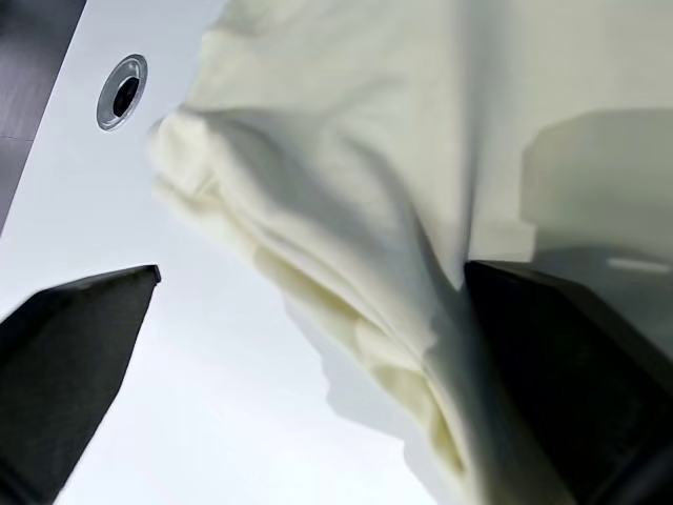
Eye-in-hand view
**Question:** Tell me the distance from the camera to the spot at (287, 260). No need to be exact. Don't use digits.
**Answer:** Four inches

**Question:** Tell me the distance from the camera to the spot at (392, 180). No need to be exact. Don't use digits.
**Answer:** Four inches

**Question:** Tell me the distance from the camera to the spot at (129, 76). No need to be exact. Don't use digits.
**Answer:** Ten inches

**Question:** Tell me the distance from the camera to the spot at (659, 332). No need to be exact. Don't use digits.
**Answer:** Three inches

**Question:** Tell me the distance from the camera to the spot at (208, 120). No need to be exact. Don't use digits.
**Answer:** Five inches

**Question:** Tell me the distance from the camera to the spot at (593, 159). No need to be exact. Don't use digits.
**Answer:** Three inches

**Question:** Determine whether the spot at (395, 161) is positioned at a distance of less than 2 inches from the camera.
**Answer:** No

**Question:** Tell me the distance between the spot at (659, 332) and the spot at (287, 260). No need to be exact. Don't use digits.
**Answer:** Four inches

